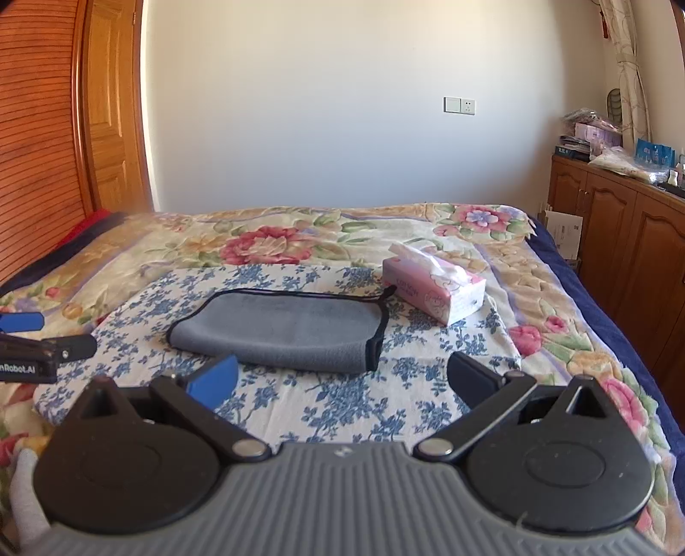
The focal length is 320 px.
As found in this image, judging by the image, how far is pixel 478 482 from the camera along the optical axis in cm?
4.4

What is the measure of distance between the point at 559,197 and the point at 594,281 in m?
0.56

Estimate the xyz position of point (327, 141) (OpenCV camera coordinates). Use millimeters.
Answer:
(-93, -764, 1623)

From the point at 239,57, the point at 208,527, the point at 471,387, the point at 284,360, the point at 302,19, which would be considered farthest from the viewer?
the point at 239,57

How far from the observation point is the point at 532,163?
1.49 meters

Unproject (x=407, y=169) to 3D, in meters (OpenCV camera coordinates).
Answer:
(0.344, -0.609, 1.637)

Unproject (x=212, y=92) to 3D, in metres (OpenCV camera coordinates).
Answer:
(-0.786, -1.122, 1.526)

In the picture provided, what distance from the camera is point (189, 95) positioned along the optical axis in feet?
5.03

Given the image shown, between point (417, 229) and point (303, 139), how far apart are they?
1.08m

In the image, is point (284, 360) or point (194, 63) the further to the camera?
point (194, 63)

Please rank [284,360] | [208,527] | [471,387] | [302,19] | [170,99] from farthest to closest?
[170,99], [302,19], [284,360], [471,387], [208,527]

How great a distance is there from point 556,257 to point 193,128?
197.4 cm

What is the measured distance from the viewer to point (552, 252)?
2.428 feet

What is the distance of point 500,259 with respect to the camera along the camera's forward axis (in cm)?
70.4

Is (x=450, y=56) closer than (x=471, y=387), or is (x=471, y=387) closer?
(x=471, y=387)

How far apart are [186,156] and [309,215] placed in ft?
4.27

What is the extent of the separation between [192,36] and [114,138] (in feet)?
2.58

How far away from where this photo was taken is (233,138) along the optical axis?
1657 millimetres

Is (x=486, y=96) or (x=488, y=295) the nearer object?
(x=488, y=295)

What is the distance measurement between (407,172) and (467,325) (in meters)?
1.37

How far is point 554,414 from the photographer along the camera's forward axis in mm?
60

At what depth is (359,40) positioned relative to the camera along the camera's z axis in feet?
4.36

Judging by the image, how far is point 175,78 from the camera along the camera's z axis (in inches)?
58.16
